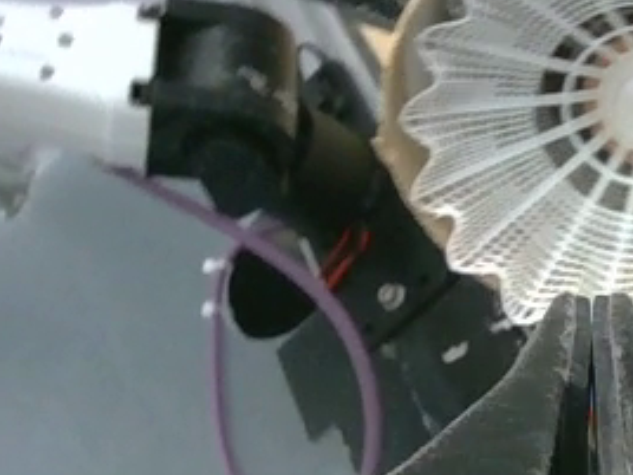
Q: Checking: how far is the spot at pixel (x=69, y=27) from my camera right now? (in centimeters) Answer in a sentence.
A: The camera sees the spot at pixel (x=69, y=27) at a depth of 50.2 centimeters.
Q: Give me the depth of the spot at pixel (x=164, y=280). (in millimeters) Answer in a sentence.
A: Along the camera's viewing axis, the spot at pixel (x=164, y=280) is 700 millimeters out.
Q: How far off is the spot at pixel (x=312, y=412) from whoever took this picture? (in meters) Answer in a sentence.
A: Measured from the camera, the spot at pixel (x=312, y=412) is 0.565 meters away.
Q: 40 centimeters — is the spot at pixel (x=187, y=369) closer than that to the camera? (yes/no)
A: No
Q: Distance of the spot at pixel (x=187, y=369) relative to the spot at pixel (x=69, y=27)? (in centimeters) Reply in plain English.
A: Straight-line distance, the spot at pixel (x=69, y=27) to the spot at pixel (x=187, y=369): 23.1 centimeters.
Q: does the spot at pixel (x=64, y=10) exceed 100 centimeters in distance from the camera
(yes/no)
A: No
